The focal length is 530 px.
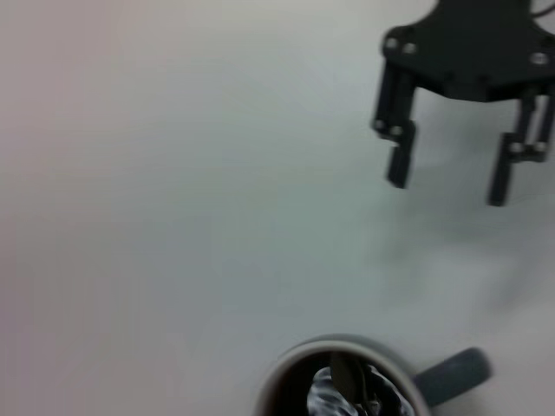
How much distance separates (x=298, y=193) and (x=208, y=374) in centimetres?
11.2

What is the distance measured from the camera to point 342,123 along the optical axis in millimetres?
301

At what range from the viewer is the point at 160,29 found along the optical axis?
0.359 metres

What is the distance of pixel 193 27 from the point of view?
0.351 meters

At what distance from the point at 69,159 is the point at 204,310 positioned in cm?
14.2

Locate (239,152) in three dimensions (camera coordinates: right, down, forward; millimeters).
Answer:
(-19, -34, 316)

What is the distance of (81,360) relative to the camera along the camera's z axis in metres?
0.318

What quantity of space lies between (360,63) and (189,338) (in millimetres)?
187

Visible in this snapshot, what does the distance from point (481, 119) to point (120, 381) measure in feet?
0.814

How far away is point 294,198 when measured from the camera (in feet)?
0.982

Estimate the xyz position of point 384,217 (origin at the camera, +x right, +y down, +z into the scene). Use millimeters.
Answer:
(60, 4, 281)

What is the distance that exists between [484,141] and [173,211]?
0.592 feet

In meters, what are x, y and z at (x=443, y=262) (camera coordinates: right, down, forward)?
(0.086, 0.026, 0.267)

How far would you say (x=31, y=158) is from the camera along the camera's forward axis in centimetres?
36.2

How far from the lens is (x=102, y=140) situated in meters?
0.349

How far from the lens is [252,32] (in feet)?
1.104

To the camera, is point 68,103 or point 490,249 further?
point 68,103

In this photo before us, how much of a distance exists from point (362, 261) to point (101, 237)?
164 mm

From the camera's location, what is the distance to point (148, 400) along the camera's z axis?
29.7 cm
